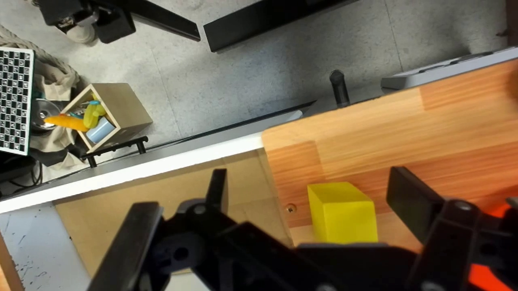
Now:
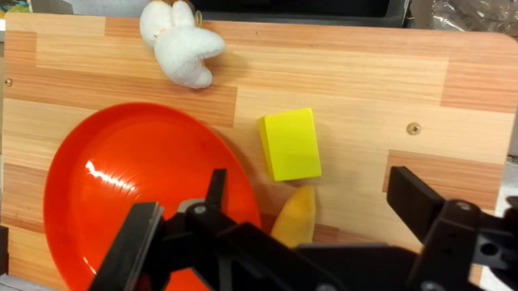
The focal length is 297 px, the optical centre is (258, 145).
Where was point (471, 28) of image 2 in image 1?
out of view
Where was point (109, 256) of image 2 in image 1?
on the gripper
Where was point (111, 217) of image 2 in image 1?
out of view
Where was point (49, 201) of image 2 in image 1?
out of view
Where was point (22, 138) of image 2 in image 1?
hidden
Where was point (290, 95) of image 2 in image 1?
out of view
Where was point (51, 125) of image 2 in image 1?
hidden
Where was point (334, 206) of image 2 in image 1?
out of view
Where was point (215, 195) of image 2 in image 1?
on the gripper
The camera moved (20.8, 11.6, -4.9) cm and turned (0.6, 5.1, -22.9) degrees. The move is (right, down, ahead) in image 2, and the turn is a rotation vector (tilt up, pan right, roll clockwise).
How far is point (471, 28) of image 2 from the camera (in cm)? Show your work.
Match in image 1: out of view, so can't triangulate
Estimated depth ≈ 67.9 cm
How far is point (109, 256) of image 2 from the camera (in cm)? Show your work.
Match in image 1: it moves with the camera, so can't triangulate
Estimated depth ≈ 8.8 cm
